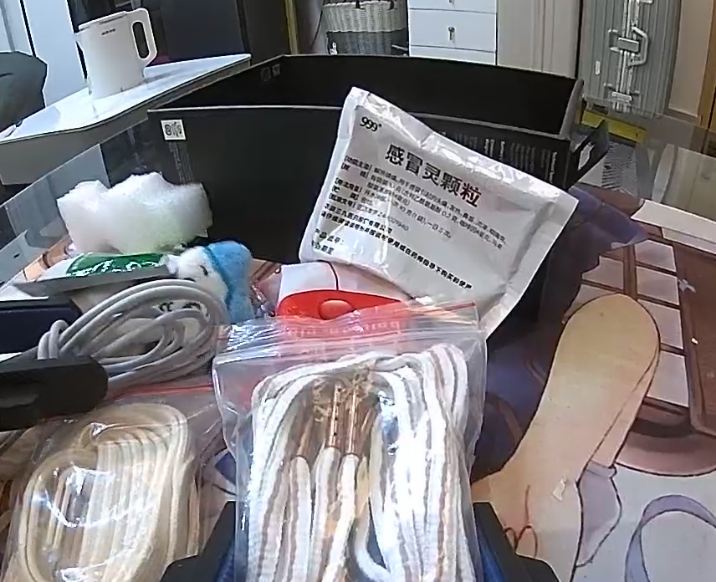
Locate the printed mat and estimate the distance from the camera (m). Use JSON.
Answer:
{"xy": [668, 439], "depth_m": 0.141}

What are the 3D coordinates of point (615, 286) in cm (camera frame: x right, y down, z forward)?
(11.4, -0.6, 20.9)

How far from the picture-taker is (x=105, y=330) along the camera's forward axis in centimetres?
14.1

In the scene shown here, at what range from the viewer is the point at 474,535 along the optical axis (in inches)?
3.67

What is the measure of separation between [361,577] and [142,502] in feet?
0.195

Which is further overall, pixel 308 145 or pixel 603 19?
pixel 603 19

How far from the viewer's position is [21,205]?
1.214ft

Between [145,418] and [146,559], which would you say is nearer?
[146,559]

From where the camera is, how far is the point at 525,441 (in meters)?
0.144

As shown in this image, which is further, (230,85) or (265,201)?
(230,85)

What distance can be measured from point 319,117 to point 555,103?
13.4 centimetres

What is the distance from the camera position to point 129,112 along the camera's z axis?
100.5 centimetres

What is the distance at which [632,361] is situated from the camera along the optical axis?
0.170m

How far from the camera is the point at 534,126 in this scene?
25.1cm

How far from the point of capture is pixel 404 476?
0.337 feet

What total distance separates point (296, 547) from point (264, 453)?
0.024 metres

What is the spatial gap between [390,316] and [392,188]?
4.8 cm

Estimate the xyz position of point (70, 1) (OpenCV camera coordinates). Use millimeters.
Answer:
(-1643, -1810, 2333)
